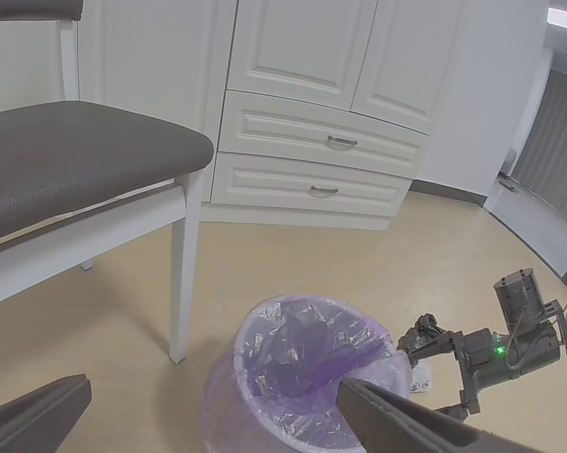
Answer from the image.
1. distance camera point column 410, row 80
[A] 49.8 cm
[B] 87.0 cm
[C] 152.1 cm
B
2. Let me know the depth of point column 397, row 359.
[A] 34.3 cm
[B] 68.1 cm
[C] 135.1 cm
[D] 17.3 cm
A
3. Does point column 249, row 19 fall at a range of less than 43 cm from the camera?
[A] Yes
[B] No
B
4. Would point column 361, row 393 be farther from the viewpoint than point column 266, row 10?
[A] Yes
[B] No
B
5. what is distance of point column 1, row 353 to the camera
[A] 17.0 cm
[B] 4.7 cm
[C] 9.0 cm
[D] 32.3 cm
D
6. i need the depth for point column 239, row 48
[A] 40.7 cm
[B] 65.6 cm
B
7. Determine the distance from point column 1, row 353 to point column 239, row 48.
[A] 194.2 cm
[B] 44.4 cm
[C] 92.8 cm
C
